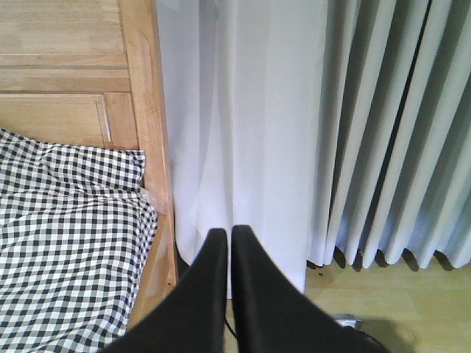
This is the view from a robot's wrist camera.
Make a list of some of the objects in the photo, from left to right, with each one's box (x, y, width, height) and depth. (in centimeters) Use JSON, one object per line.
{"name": "black white checkered sheet", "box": [0, 129, 157, 223], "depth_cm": 71.4}
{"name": "wooden bed frame", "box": [0, 0, 177, 327], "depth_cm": 81.1}
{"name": "white sheer curtain", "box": [157, 0, 314, 290], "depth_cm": 103.6}

